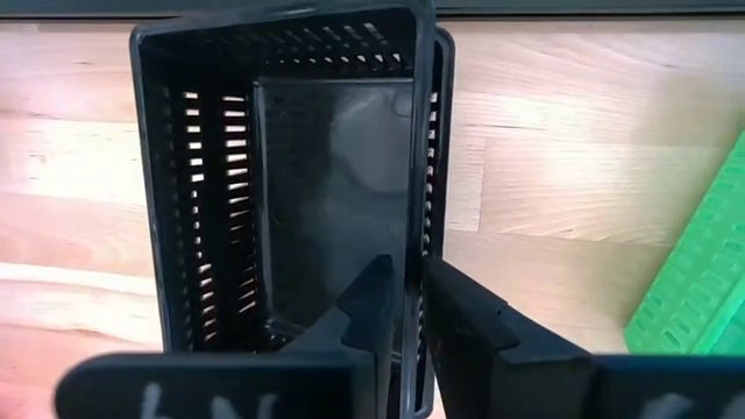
Is the black basket at <288, 93> placed to the right of the hand? (yes/no)
Answer:
No
Getting the black basket at <288, 93> to the green basket at <689, 315> means moving it which way on screen, right or left?
Answer:
Right
Does forward motion of 0.22 m put the gripper's fingertips on the far side of the point level with the black basket at <288, 93>? (yes/no)
Answer:
Yes
